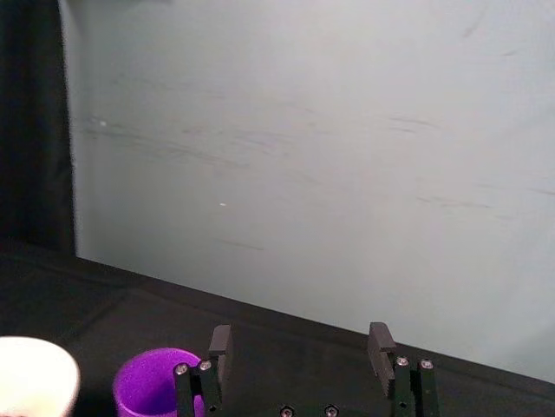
What's the depth of the spot at pixel (361, 219) in this frame?
Options: 0.354 m | 1.487 m | 0.726 m
0.726 m
For this image, determine the depth of the spot at pixel (158, 211).
Options: 0.514 m | 0.840 m
0.840 m
How far apart, point to point, are the spot at pixel (158, 211) and the spot at pixel (94, 374)?
Options: 0.533 m | 0.242 m
0.533 m
Give me the range from the camera to the spot at pixel (94, 374).
Options: 0.220 m | 0.536 m | 0.344 m | 0.141 m
0.344 m
What is the direct line distance between the spot at pixel (361, 219) and the spot at pixel (396, 192)?
Options: 0.173 m | 0.327 m | 0.048 m | 0.091 m
0.091 m
Measure the straight-line distance from the spot at pixel (405, 136) to the spot at pixel (418, 52).
Options: 0.229 m | 0.151 m | 0.528 m | 0.348 m
0.151 m
From the camera, how far is the spot at pixel (63, 19)?
Options: 1.510 m | 0.710 m | 1.035 m
0.710 m
